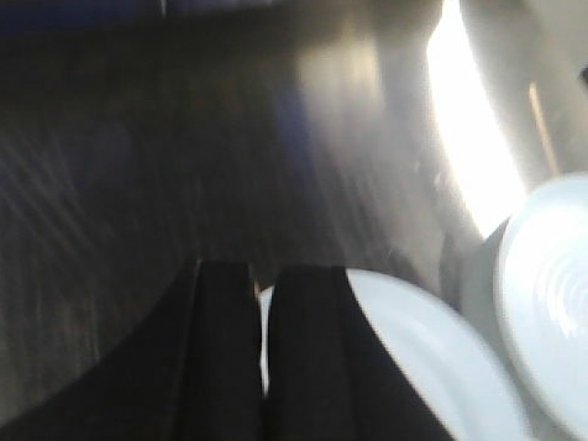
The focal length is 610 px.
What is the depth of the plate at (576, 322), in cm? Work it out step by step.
Real span ≈ 16.5 cm
Endpoints: (576, 176), (576, 436)
Span in the image = 436 − 176 = 260 px
Depth = focal length × real span / span in the image = 610 × 16.5 / 260 = 38.7 cm
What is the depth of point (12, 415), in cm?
28.6
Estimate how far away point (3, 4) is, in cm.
33.4
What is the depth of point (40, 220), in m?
0.332
